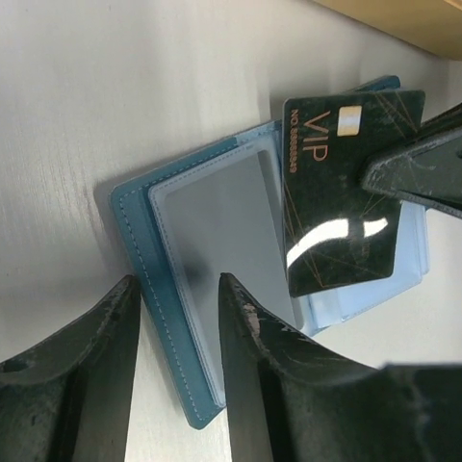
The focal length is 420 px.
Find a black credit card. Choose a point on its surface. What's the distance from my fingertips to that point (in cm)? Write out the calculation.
Where the fingertips would meet: at (177, 284), depth ≈ 14.9 cm
Black credit card: at (342, 127), depth ≈ 16.2 cm
Forward = object depth − fingertip depth = 16.2 − 14.9 = 1.3 cm
Right of the fingertips ≈ 6.4 cm
Down from the fingertips ≈ -6.0 cm
Total distance = √(forward² + right² + down²) = √(1.3² + 6.4² + (-6.0)²) = 8.9 cm
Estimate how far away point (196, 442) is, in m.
0.178
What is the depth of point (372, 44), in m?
0.192
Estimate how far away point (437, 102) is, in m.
0.223
